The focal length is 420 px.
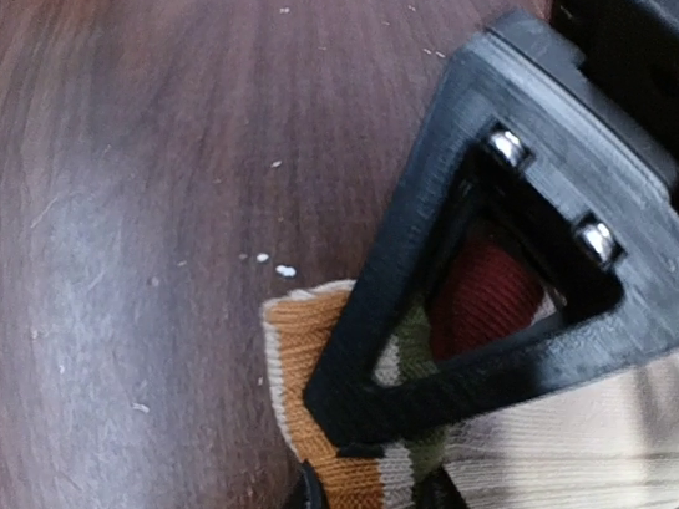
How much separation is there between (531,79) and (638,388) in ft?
0.430

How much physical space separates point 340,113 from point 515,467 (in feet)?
0.402

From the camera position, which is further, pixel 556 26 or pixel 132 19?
pixel 132 19

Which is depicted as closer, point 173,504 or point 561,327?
point 561,327

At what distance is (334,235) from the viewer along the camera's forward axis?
11.7 centimetres

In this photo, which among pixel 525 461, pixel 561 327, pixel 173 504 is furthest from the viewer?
pixel 525 461

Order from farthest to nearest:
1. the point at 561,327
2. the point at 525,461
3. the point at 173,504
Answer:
the point at 525,461 > the point at 173,504 > the point at 561,327

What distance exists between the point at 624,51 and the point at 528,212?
0.034m

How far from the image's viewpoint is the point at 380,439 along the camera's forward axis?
77 millimetres

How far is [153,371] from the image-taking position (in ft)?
0.307

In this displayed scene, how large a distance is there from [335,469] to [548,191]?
0.068m

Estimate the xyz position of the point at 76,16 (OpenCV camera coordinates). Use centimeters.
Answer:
(-9.8, -8.7, 11.8)

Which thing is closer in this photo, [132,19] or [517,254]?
[517,254]

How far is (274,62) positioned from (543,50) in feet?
0.316

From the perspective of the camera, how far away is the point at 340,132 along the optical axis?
129mm

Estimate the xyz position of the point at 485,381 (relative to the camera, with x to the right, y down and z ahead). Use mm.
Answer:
(24, 21, 66)

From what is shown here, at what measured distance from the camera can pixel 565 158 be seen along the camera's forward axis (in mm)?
58

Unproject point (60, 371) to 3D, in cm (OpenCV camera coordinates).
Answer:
(-7.0, 2.9, 8.7)

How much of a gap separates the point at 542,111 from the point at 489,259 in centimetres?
4.3

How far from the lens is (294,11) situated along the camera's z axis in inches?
5.62

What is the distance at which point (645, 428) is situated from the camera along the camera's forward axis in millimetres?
119

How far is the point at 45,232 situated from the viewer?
96mm

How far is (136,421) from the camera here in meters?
0.089
